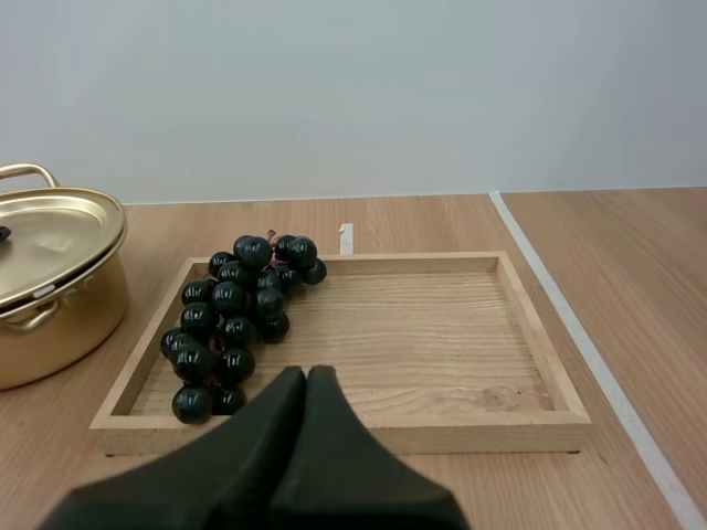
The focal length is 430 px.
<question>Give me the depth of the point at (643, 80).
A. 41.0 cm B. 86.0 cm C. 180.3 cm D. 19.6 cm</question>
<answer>A. 41.0 cm</answer>
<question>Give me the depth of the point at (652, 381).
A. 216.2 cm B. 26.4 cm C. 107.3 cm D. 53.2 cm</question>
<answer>B. 26.4 cm</answer>
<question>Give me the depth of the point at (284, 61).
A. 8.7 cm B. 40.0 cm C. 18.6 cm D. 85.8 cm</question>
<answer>B. 40.0 cm</answer>
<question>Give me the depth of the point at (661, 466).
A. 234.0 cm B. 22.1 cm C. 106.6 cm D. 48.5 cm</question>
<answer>B. 22.1 cm</answer>
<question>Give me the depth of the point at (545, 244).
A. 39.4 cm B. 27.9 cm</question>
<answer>A. 39.4 cm</answer>
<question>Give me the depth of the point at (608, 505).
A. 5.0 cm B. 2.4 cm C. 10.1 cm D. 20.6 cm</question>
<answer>D. 20.6 cm</answer>
